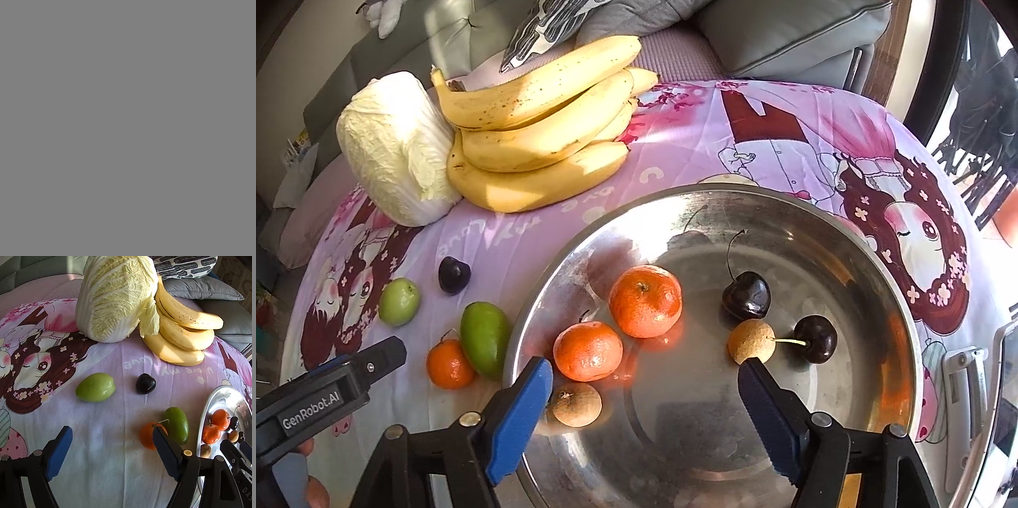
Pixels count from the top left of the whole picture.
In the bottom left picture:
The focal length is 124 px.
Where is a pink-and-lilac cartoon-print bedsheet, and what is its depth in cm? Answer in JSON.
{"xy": [104, 468], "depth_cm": 14.2}
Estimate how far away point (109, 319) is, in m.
0.15
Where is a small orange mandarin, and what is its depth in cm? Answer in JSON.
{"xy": [145, 437], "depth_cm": 14.2}
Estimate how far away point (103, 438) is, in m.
0.16
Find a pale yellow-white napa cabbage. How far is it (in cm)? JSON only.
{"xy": [114, 296], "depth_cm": 11.3}
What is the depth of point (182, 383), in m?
0.20
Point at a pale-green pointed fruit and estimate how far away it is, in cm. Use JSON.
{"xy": [95, 387], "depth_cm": 15.6}
